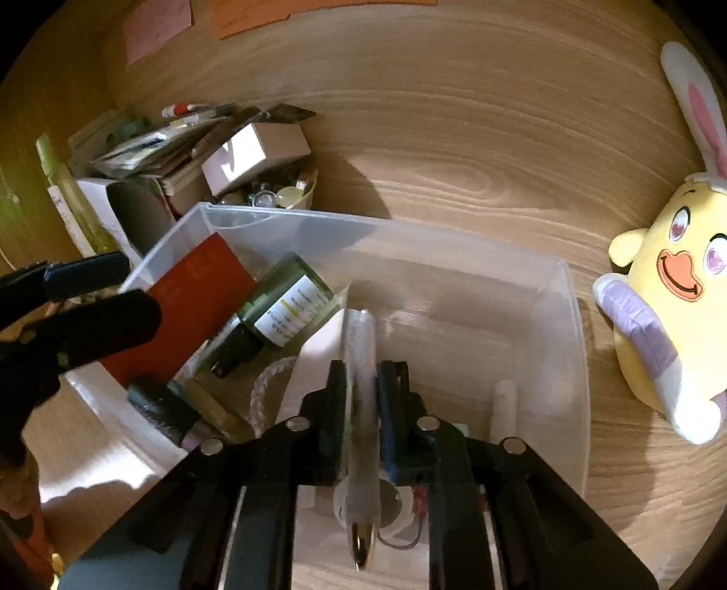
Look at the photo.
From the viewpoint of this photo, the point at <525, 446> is 6.4 cm away.
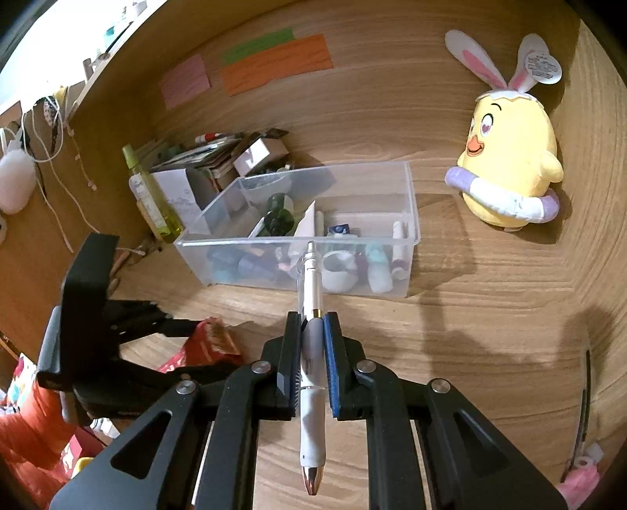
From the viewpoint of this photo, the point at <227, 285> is 29.6 cm away.
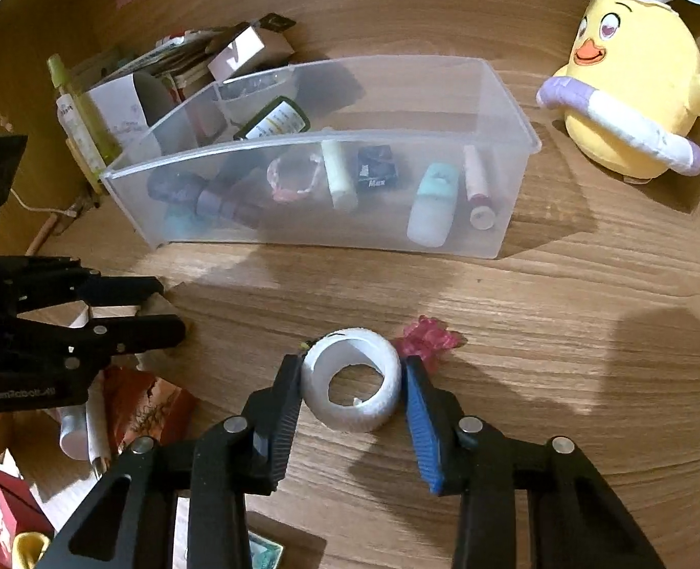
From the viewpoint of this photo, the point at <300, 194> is 15.4 cm away.
